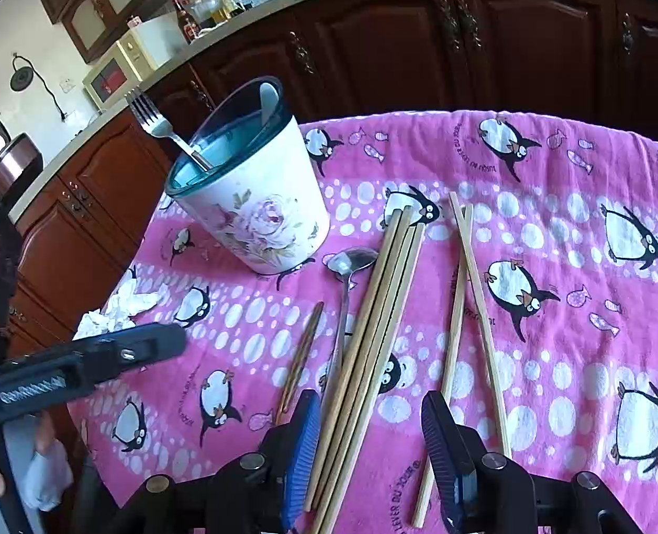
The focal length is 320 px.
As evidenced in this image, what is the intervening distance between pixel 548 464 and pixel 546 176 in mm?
215

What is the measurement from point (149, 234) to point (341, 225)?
32.6 cm

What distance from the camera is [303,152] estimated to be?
248 mm

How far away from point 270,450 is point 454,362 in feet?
0.422

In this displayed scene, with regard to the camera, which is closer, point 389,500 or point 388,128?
point 389,500

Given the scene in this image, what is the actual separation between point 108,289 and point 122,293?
878mm

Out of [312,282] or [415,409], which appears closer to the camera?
[415,409]

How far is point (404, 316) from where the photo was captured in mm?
208

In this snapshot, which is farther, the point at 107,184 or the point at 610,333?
the point at 107,184

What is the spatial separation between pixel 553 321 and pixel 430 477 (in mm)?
120

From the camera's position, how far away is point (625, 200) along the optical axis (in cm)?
17.2

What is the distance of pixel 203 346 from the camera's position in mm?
264

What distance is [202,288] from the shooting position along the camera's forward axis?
320mm

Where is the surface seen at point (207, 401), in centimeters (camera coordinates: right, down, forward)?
(-9.7, 10.0, 22.2)

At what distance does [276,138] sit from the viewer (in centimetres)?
21.3

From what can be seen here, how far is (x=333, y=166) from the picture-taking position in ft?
1.081

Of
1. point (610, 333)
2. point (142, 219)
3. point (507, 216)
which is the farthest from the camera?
point (142, 219)

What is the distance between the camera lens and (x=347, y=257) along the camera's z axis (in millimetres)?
264

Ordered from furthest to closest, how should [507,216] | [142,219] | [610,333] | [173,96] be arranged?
[142,219] → [173,96] → [507,216] → [610,333]

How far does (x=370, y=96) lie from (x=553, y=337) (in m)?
0.847

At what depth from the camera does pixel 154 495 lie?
58 millimetres

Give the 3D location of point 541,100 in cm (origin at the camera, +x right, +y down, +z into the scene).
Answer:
(51.7, -46.1, 61.8)

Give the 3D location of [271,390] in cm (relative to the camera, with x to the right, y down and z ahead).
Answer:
(-4.1, 8.4, 20.9)
